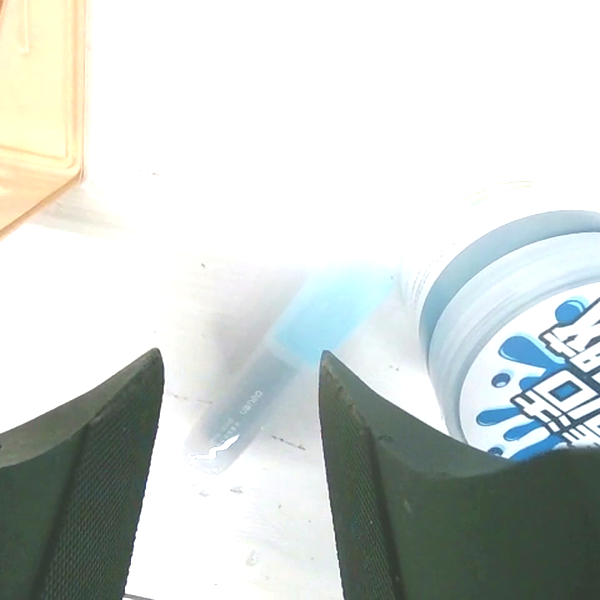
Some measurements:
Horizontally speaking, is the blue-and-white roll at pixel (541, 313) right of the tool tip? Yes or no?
Yes.

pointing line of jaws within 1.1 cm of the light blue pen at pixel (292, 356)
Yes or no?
No.

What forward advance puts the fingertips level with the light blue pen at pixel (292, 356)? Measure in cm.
1.4 cm.

